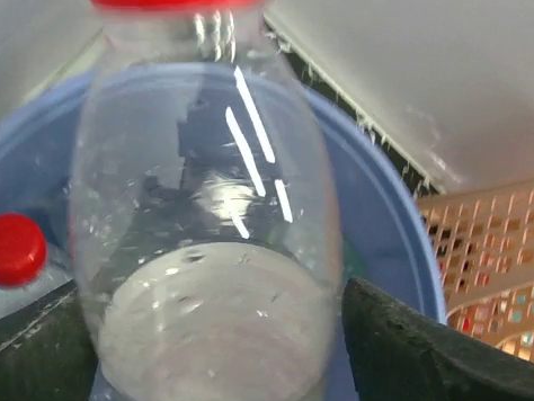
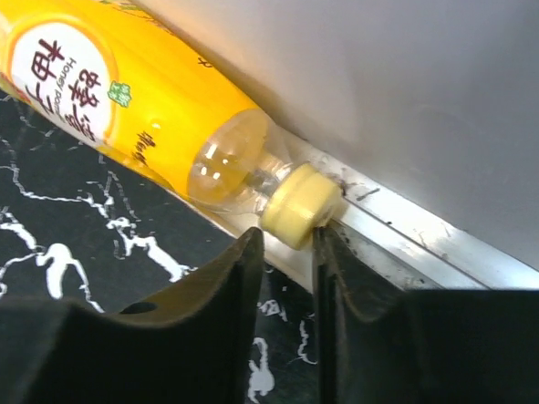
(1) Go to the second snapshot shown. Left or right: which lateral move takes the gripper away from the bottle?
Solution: right
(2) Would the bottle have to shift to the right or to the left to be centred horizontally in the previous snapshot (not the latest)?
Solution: right
